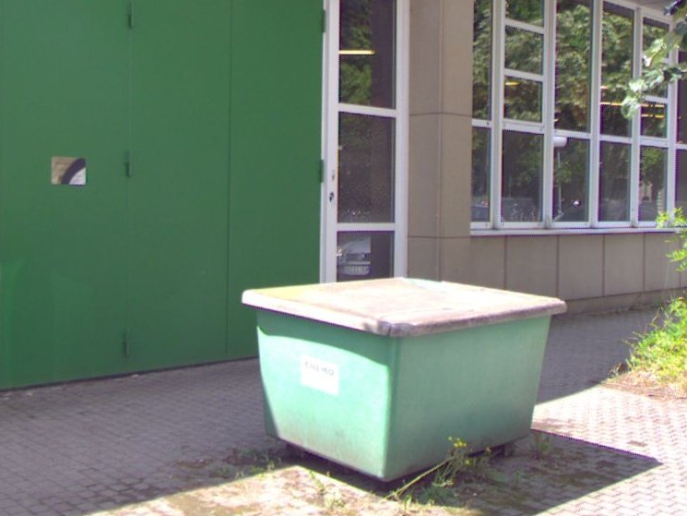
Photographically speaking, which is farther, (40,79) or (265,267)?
(265,267)

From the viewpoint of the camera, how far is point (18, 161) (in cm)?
649

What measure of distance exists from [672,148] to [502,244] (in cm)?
494

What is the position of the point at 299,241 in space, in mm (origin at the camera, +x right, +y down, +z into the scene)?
(-444, -152, 8752)

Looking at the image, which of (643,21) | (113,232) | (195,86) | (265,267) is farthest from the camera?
(643,21)

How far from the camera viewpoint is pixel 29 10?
649cm

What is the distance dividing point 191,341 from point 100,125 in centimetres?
197

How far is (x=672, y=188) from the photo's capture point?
1469 centimetres

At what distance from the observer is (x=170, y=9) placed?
7482 millimetres

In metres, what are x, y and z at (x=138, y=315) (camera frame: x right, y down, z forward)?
(-1.68, 0.46, 7.36)

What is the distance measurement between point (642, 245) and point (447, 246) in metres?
5.01

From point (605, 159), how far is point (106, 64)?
843cm

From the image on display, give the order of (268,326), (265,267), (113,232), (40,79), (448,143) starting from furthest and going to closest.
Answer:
(448,143)
(265,267)
(113,232)
(40,79)
(268,326)

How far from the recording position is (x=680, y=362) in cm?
783

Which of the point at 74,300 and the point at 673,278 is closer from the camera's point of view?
the point at 74,300

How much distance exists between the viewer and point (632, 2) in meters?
13.5

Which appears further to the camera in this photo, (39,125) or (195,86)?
(195,86)

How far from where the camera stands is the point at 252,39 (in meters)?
8.20

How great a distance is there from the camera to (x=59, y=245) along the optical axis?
6.79 m

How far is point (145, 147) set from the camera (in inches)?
289

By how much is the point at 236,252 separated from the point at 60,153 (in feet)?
6.47

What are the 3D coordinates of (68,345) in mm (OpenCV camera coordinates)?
(-2123, 654, 6883)

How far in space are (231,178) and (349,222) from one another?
3.36 m
